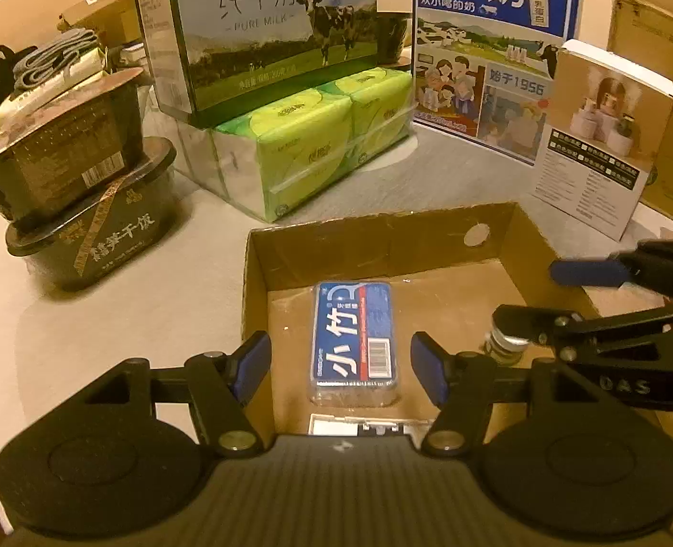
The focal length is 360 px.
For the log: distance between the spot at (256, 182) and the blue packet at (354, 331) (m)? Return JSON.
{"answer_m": 0.176}

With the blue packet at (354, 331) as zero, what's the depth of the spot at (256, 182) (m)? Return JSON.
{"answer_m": 0.097}

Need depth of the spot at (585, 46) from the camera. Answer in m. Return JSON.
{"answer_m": 0.254}

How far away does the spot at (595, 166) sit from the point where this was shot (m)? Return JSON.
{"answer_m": 0.288}

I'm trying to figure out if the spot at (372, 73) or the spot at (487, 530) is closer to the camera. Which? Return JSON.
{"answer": "spot at (487, 530)"}

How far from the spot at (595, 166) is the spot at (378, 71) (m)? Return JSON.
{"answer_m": 0.293}

